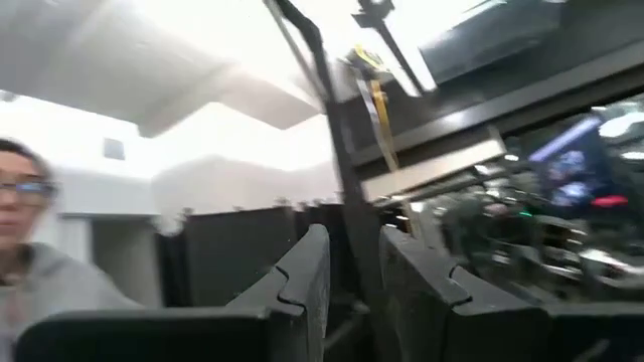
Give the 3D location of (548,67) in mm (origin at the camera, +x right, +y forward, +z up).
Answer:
(2159, 3166, 1115)

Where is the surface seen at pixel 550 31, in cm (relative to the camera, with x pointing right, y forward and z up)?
(199.7, 290.0, 134.7)

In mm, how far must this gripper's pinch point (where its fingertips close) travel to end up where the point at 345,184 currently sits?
726

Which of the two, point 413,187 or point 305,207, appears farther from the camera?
point 413,187

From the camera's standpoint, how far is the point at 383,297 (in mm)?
757

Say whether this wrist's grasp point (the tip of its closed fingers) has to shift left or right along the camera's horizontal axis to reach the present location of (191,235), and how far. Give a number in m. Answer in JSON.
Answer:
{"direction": "left", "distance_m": 0.964}

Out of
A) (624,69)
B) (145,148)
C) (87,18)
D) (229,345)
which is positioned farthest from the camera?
(145,148)

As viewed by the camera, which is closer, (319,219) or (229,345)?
(229,345)

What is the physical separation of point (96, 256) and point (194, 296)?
5.370 feet

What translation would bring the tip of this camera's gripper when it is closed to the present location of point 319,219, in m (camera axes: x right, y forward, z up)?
(-0.093, 2.940, -0.337)

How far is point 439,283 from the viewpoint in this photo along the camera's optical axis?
0.07 metres

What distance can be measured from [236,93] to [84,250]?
205.1 centimetres

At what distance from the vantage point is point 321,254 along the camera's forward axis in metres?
0.08

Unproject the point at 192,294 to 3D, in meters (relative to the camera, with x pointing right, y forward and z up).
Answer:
(-0.896, 2.142, -0.743)

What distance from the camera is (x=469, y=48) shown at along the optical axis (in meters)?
3.01

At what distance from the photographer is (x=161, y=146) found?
348.3 cm

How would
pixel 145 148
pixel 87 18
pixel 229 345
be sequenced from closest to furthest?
pixel 229 345 → pixel 87 18 → pixel 145 148

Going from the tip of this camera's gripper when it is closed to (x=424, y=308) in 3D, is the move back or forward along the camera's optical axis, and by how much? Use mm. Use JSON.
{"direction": "back", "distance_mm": 39}

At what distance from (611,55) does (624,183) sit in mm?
2896

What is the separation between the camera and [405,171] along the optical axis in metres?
3.73

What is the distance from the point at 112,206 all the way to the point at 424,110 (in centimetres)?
336.1

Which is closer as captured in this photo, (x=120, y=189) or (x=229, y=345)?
(x=229, y=345)

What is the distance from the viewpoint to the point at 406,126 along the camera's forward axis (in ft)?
12.09

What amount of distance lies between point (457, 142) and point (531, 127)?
71.2 cm

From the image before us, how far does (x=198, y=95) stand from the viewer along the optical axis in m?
3.09

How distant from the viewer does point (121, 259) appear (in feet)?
10.44

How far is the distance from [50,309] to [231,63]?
8.786 feet
